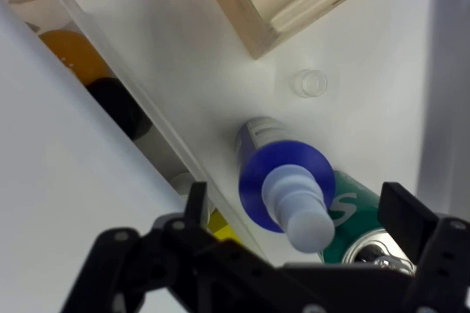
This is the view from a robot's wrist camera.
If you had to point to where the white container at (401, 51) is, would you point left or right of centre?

right

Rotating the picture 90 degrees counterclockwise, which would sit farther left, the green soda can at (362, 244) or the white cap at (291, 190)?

the white cap

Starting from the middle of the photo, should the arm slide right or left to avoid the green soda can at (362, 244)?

left

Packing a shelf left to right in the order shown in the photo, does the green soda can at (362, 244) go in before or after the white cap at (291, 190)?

after

